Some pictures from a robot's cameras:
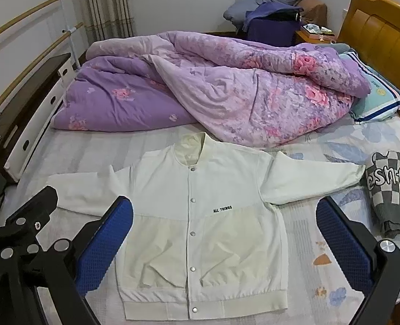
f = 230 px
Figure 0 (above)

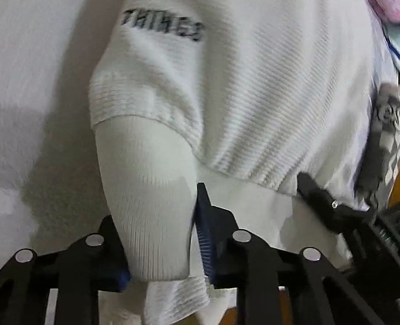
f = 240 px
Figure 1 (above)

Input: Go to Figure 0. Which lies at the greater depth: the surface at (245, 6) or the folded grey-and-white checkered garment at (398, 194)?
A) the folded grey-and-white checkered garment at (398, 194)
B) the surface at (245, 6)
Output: B
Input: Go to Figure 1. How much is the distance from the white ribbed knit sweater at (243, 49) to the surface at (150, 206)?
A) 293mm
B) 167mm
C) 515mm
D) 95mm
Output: D
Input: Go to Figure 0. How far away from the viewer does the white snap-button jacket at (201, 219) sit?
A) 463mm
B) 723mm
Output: B
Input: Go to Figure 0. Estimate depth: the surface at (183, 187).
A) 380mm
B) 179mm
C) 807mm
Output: C
